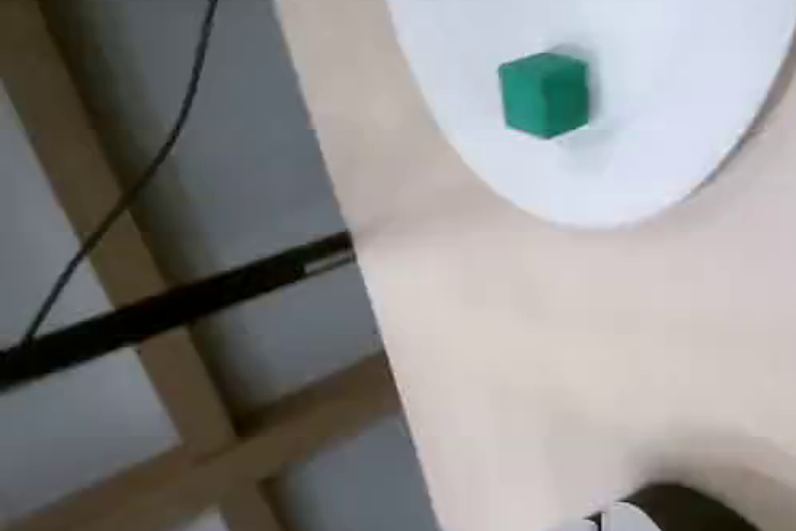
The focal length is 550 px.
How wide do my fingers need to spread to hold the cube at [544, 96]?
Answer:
approximately 2.5cm
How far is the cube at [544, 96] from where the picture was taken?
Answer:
approximately 15.1cm
